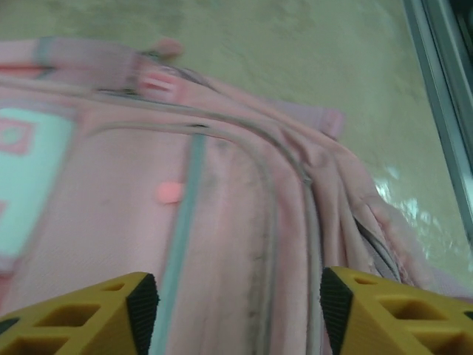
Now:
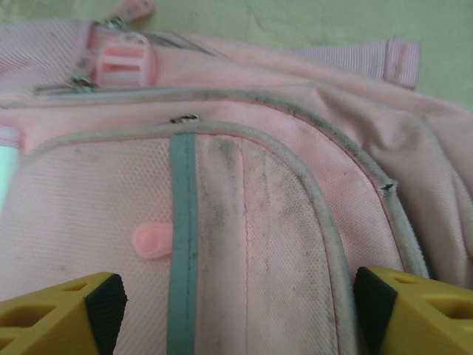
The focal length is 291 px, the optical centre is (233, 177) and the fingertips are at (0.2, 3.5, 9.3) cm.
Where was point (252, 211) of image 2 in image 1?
[231, 181]
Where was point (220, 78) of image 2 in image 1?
[222, 108]
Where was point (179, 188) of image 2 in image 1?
[190, 164]
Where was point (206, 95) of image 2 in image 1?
[213, 116]
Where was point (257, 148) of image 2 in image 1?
[240, 149]
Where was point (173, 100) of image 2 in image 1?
[192, 114]
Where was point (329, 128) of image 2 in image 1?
[280, 148]
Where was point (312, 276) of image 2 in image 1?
[259, 215]
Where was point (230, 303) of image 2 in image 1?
[212, 230]
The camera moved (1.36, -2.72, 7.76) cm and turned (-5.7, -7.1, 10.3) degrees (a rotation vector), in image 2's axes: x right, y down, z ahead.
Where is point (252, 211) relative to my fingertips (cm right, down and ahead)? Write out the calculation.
In image 1: (231, 181)
Lens distortion: small
Without the rotation = (231, 181) rotated by (5.7, 7.1, -10.3) degrees = (265, 149)
Disparity in y = 149 - 211 = -62 px
Pixels from centre = 149 - 177 = -28 px
Depth = (focal length × move down - pixels from centre × move ahead) / disparity = (291 × (-2.72) - (-28) × 7.76) / (-62) = (-791.52 - (-217.28)) / (-62) = -574.24 / (-62) = 9.3 cm
Right of the camera = (x - centre x) × depth / focal length = (252 - 233) × 9.3 / 291 = 0.6 cm
Down from the camera = (y - centre y) × depth / focal length = (211 - 177) × 9.3 / 291 = 1.1 cm
From the fingertips = (right, down, depth) - fingertips = (0.6, 1.1, 9.3) - (0.2, 3.5, 9.3) = (0.4, -2.4, 0.0) cm
Would the fingertips close on that exact spot? no
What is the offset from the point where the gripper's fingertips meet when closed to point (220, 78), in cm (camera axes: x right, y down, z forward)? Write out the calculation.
In image 1: (222, 108)
Lens distortion: small
Without the rotation = (222, 108) rotated by (5.7, 7.1, -10.3) degrees = (243, 77)
Disparity in x = 243 - 220 = 23 px
Pixels from centre = 243 - 233 = 10 px
Depth = (focal length × move right - pixels from centre × move ahead) / disparity = (291 × 1.36 - 10 × 7.76) / 23 = (395.76 - 77.6) / 23 = 318.16 / 23 = 13.8 cm
Right of the camera = (x - centre x) × depth / focal length = (220 - 233) × 13.8 / 291 = -0.6 cm
Down from the camera = (y - centre y) × depth / focal length = (78 - 177) × 13.8 / 291 = -4.7 cm
From the fingertips = (right, down, depth) - fingertips = (-0.6, -4.7, 13.8) - (0.2, 3.5, 9.3) = (-0.8, -8.2, 4.5) cm
Would the fingertips close on that exact spot? no
